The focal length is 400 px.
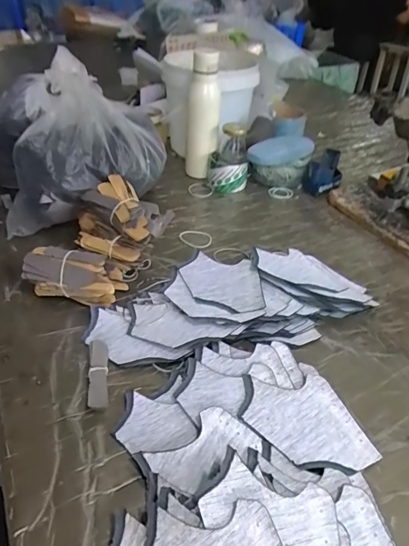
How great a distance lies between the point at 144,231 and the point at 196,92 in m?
0.355

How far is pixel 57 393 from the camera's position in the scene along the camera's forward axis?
437mm

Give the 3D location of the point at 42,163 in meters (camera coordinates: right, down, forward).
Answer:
(-0.252, -0.169, 0.628)

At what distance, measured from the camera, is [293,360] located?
48.0 centimetres

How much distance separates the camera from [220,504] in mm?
328

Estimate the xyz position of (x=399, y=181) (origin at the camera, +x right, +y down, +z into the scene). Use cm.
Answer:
(32.3, -15.2, 67.0)

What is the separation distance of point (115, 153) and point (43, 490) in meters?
0.472

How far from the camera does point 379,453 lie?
15.78 inches

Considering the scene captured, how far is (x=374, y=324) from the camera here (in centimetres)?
55.0

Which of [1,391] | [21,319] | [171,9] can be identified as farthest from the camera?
[171,9]

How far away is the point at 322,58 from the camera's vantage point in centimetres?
223.1

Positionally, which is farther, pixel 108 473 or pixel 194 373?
pixel 194 373

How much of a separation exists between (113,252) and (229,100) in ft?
1.459

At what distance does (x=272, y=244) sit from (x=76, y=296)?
337 millimetres

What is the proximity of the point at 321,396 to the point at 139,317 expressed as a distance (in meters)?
0.241

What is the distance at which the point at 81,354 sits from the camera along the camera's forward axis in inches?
19.11

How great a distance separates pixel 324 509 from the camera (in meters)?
0.327

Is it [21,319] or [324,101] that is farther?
[324,101]

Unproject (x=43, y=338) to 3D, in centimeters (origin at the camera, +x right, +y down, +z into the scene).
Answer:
(-19.9, 8.0, 50.0)

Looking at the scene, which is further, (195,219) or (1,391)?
(195,219)

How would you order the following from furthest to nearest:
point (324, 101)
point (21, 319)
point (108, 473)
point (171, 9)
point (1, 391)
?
point (171, 9)
point (324, 101)
point (21, 319)
point (1, 391)
point (108, 473)

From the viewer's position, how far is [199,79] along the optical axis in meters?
0.758

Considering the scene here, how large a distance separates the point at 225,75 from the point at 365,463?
0.694m
